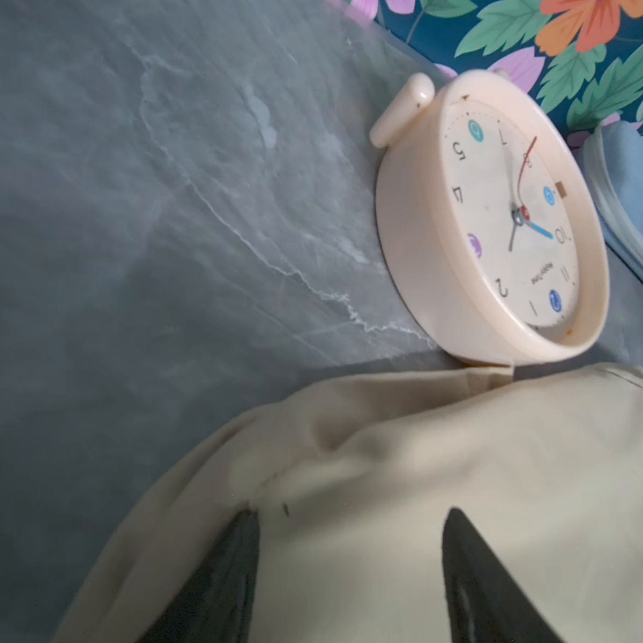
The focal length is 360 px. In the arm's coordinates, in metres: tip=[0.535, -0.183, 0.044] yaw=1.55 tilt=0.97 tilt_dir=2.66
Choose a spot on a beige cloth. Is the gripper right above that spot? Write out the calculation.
Beige cloth: at (611, 496)
Where the gripper would land: (310, 523)
Gap right in the image: about 0.168 m
Gap up in the image: about 0.001 m
Image right, in the arm's axes = (cos(yaw), sin(yaw)) = (cos(1.55), sin(1.55)) = (0.021, 1.000)
Image up, in the arm's axes = (-sin(yaw), cos(yaw)) = (-1.000, 0.021)
Move = gap right * image right + gap up * image up = 0.168 * (0.021, 1.000) + 0.001 * (-1.000, 0.021) = (0.003, 0.168) m
New position = tip + move = (0.535, -0.183) + (0.003, 0.168) = (0.538, -0.015) m
Distance to move = sqrt(0.003^2 + 0.168^2) = 0.168 m
Lined up (within 0.02 m)? 0.168 >= 0.02, so no
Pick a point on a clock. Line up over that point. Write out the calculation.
Clock: at (490, 235)
Where the gripper would land: (310, 523)
Gap right in the image: about 0.061 m
Gap up in the image: about 0.101 m
Image right, in the arm's axes = (cos(yaw), sin(yaw)) = (cos(1.55), sin(1.55)) = (0.021, 1.000)
Image up, in the arm's axes = (-sin(yaw), cos(yaw)) = (-1.000, 0.021)
Move = gap right * image right + gap up * image up = 0.061 * (0.021, 1.000) + 0.101 * (-1.000, 0.021) = (-0.100, 0.063) m
New position = tip + move = (0.535, -0.183) + (-0.100, 0.063) = (0.435, -0.120) m
Distance to move = sqrt((-0.100)^2 + 0.063^2) = 0.118 m
Already lined up (within 0.02 m)? 0.118 >= 0.02, so no
